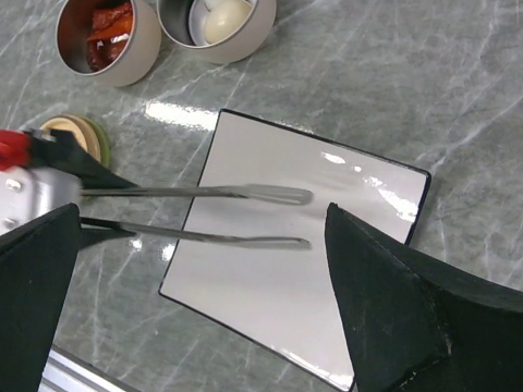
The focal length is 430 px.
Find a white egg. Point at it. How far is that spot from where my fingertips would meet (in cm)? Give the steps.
Where the fingertips would meet: pixel (199, 215), depth: about 14.9 cm
White egg: pixel (227, 16), depth: about 44.0 cm
Ahead = object depth - fingertip depth = 44.0 - 14.9 = 29.1 cm
Right of the fingertips: about 1.8 cm
Down from the fingertips: about -16.8 cm
Distance = sqrt(ahead^2 + right^2 + down^2) = sqrt(29.1^2 + 1.8^2 + (-16.8)^2) = 33.6 cm
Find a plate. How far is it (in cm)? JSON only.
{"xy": [274, 295], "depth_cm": 42.7}
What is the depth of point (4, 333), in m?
0.10
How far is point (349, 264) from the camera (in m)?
0.12
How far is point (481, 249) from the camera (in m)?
0.37
